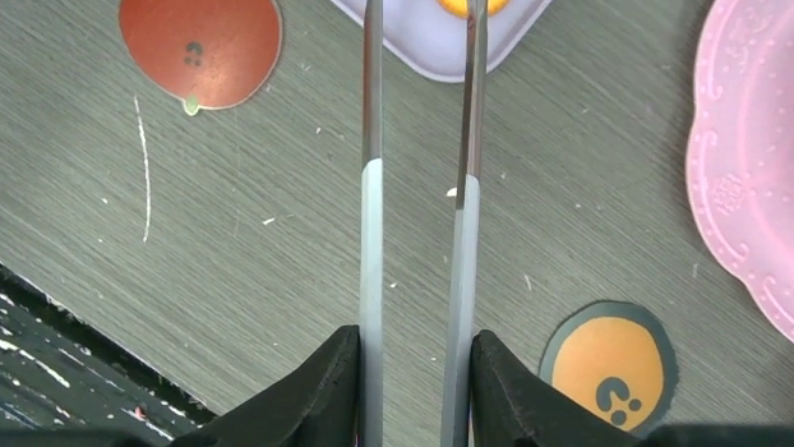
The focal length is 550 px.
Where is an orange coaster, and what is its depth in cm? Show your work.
Pixel: (199, 17)
Edges: (123, 36), (280, 36)
Apparent size = 280 - 123 = 157 px
Real size: about 8.5 cm
Distance = focal length * real size / apparent size = 550 * 8.5 / 157 = 29.8 cm
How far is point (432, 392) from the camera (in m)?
0.33
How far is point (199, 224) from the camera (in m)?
0.31
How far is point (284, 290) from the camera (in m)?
0.32
